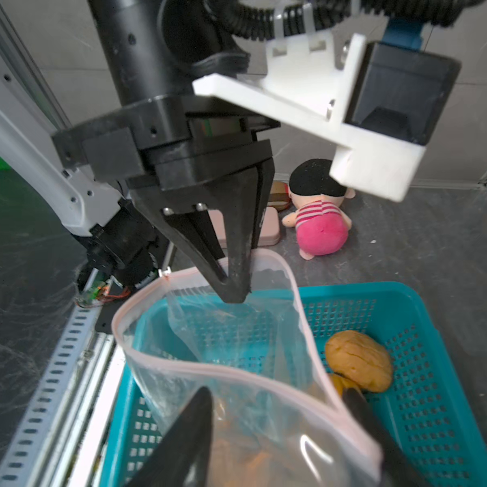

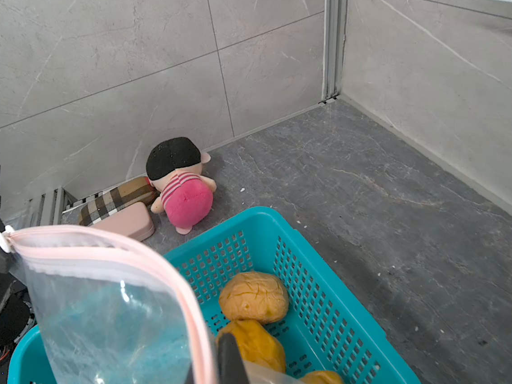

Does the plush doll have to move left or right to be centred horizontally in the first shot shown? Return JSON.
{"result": "left"}

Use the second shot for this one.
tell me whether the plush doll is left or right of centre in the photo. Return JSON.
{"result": "left"}

